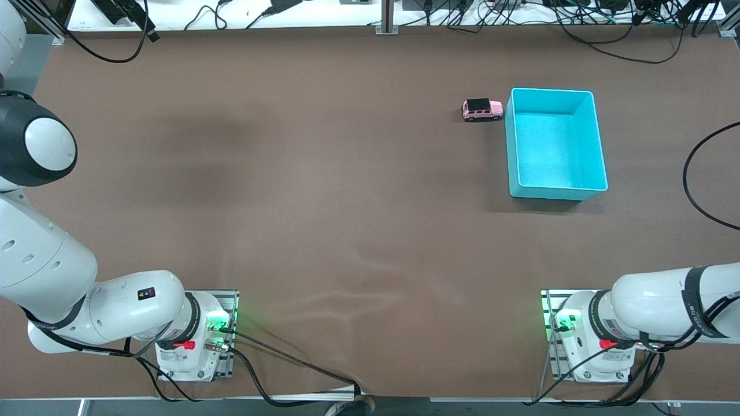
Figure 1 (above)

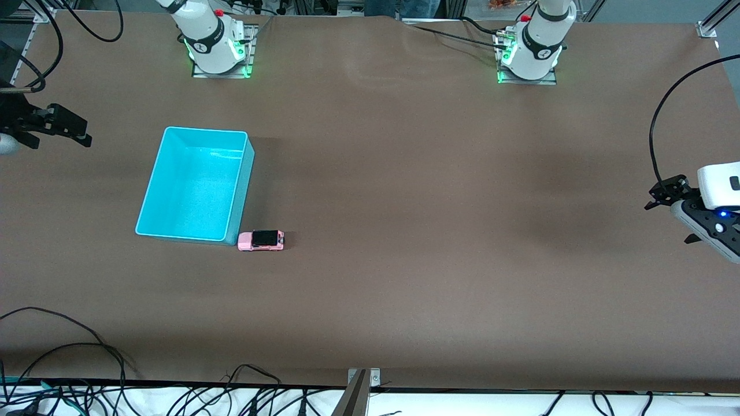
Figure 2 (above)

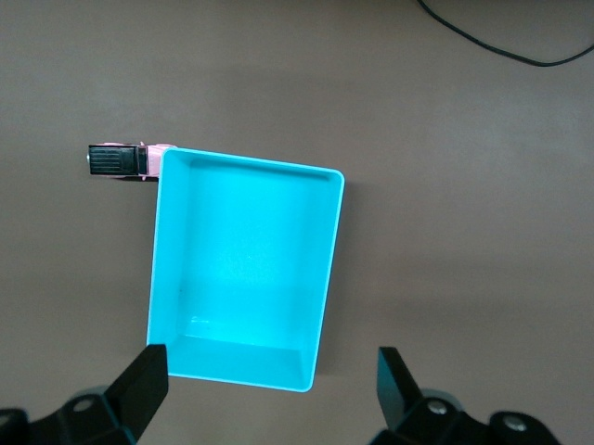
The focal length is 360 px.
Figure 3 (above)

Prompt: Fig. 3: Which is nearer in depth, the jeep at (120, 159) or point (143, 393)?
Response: Should be point (143, 393).

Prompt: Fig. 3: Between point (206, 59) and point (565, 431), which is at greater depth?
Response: Looks like point (565, 431).

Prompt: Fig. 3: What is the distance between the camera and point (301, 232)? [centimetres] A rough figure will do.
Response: Its depth is about 51cm.

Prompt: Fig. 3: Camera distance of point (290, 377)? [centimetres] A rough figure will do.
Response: Maybe 49cm.

